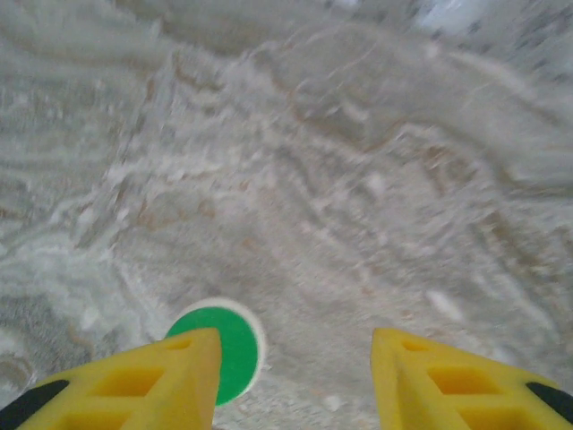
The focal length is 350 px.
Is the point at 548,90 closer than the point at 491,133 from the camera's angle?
No

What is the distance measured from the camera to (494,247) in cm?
29.7

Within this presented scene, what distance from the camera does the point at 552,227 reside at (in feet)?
1.018

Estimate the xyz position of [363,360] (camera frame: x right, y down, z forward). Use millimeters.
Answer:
(53, 106, 256)

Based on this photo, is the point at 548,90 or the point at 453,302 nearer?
the point at 453,302

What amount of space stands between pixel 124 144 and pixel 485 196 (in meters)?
0.308

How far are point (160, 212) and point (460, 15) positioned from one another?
331 mm

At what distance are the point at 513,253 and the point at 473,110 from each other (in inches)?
5.47

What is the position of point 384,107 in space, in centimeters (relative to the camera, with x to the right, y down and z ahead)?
(8.6, -9.8, 32.0)

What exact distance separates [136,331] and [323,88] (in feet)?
0.818

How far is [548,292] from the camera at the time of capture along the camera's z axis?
0.292 meters

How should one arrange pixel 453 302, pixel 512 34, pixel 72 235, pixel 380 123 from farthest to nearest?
1. pixel 512 34
2. pixel 380 123
3. pixel 453 302
4. pixel 72 235

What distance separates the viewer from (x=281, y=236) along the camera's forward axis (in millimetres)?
273

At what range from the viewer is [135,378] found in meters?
0.071

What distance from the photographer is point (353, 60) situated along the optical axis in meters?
0.330

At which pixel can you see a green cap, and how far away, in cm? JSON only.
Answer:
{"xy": [231, 344], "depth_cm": 14.6}

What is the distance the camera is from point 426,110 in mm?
326

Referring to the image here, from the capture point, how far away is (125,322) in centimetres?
24.0
